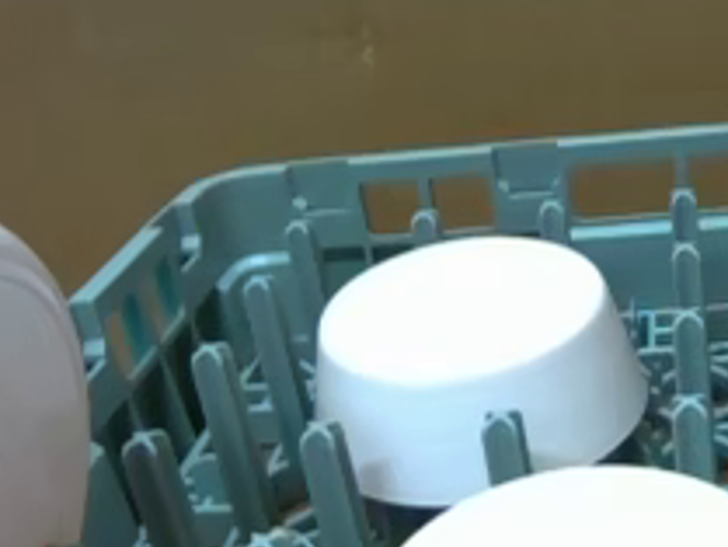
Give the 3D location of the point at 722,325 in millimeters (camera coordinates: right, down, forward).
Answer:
(158, 23, 482)

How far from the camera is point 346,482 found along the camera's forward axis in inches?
13.55

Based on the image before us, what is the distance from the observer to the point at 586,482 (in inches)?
10.54

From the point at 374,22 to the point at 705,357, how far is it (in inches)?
10.20

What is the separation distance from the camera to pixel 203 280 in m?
0.511

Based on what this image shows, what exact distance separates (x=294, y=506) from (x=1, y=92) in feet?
1.047

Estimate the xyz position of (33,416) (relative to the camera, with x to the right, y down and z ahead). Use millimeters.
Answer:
(-74, 33, 284)

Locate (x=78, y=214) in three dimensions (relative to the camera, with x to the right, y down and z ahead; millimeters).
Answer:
(-151, -32, 678)

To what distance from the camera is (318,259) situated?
52.5 cm

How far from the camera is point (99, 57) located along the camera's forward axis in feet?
2.090

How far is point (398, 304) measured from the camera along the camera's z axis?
38.8cm

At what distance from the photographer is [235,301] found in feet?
1.706

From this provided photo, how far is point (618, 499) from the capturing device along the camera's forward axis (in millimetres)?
259

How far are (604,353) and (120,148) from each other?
369 millimetres

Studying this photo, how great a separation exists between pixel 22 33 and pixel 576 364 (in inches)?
15.90

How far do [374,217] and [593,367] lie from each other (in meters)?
0.196

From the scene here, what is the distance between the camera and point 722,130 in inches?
18.31

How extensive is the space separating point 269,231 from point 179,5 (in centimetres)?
15.4
